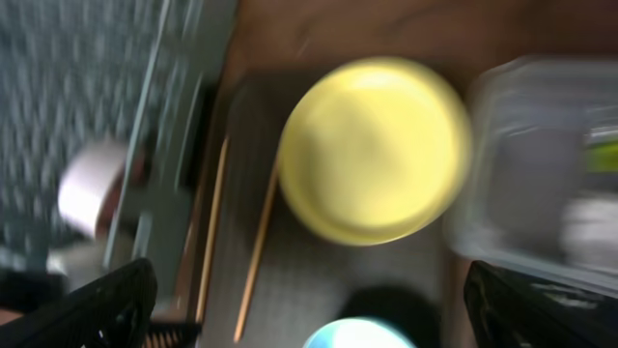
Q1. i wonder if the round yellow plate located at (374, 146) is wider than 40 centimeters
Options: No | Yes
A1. No

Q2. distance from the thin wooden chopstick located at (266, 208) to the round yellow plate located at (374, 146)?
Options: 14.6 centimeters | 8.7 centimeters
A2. 14.6 centimeters

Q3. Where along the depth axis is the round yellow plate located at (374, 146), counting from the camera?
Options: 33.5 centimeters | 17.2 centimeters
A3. 33.5 centimeters

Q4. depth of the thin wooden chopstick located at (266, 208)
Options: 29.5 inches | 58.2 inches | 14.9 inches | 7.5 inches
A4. 14.9 inches

